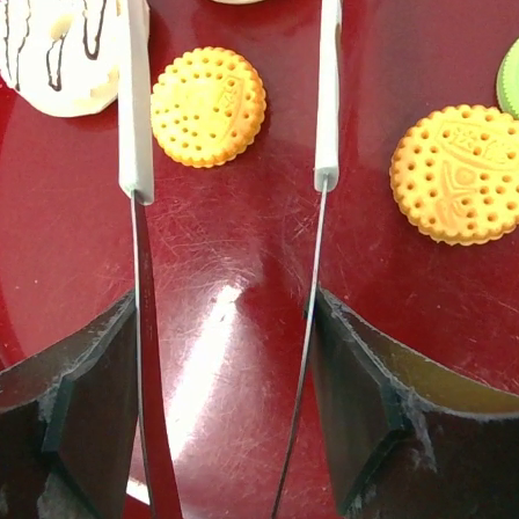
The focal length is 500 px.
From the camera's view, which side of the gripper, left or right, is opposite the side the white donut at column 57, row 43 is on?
right
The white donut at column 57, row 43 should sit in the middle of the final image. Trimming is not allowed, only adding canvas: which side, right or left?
left
